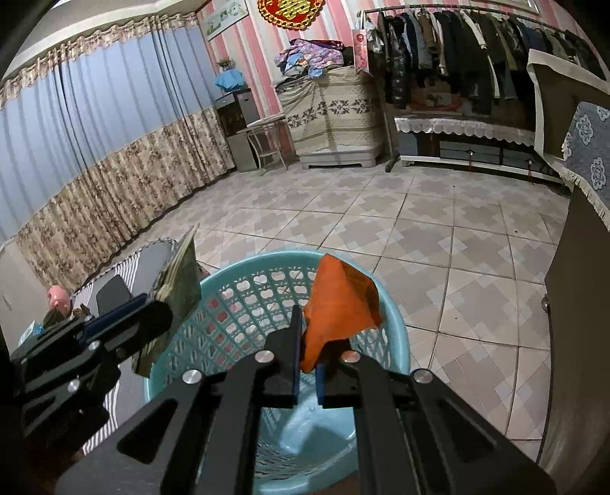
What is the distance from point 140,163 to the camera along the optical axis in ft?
6.379

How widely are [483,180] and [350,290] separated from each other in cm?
174.5

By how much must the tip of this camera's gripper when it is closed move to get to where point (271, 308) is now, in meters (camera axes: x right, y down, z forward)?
(-0.048, 0.044, 0.180)

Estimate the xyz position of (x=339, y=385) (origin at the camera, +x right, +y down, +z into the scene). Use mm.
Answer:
(11, 46, 68)

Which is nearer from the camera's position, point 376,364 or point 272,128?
point 376,364

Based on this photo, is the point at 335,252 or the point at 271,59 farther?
the point at 271,59

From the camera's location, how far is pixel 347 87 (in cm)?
144.8

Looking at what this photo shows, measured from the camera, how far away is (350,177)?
5.697 ft

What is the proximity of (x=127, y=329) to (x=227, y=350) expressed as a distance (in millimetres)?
228

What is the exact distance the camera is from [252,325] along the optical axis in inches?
12.22

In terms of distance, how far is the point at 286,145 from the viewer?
240.1cm

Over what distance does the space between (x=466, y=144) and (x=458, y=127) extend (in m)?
0.145

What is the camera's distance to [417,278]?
81.3 centimetres

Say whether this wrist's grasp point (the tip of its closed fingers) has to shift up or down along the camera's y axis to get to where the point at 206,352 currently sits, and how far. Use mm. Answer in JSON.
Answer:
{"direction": "down", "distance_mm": 93}

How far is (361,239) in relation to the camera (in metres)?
1.090

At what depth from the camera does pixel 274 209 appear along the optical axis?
5.245ft

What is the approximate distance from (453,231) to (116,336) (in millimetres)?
1187

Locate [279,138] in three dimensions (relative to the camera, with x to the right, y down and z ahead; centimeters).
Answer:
(-29.5, -122.1, 236.1)

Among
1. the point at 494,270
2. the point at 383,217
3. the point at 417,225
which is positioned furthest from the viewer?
the point at 383,217

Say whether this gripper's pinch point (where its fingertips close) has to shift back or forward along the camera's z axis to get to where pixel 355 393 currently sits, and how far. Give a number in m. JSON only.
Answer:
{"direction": "back", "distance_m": 0.065}

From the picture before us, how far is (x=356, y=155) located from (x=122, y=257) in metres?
2.392

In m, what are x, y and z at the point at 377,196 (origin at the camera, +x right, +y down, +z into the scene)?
(0.441, -0.328, 1.382)

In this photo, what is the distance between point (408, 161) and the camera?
1686 mm

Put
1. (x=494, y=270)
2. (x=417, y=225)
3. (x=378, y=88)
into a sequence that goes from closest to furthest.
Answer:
(x=494, y=270) → (x=417, y=225) → (x=378, y=88)

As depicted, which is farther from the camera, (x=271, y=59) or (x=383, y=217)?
(x=271, y=59)

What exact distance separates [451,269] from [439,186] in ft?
2.547

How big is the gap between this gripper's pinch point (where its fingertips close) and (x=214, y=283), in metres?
0.177
